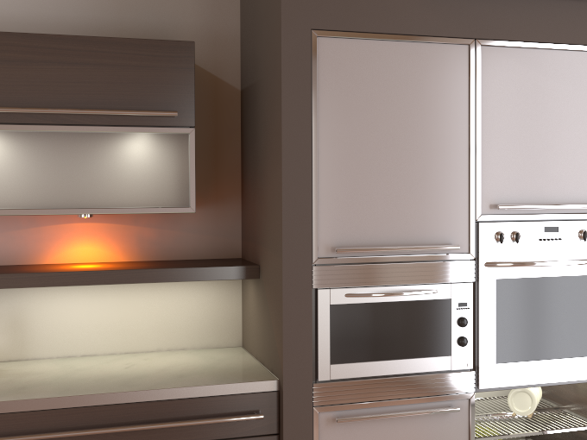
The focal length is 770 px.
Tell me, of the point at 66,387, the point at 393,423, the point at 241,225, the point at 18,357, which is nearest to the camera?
the point at 66,387

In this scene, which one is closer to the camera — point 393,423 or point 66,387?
point 66,387

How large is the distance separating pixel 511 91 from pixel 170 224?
4.45 feet

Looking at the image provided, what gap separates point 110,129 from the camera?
2575 mm

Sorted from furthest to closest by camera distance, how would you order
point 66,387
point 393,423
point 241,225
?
point 241,225 → point 393,423 → point 66,387

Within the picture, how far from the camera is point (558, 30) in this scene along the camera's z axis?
273cm

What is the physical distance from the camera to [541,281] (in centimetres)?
274

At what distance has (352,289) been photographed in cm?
254

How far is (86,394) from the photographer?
92.5 inches

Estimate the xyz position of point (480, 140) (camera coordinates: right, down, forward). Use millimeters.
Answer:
(650, -278, 2658)

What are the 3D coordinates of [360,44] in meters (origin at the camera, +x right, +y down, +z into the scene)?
(0.22, -0.58, 2.52)

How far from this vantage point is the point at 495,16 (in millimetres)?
2654

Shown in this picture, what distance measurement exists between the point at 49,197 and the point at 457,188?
1.38 metres

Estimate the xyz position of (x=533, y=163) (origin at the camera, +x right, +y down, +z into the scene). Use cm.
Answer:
(85, -20, 273)

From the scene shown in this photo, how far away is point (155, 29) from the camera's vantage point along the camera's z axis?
9.56ft

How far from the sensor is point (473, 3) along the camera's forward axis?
103 inches

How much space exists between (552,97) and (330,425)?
1395mm

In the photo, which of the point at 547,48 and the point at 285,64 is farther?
the point at 547,48

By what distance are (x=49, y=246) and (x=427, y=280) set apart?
1382mm

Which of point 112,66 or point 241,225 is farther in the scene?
point 241,225

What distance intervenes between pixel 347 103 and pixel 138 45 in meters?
0.74

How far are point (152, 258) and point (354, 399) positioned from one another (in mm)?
950

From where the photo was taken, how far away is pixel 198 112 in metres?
2.97
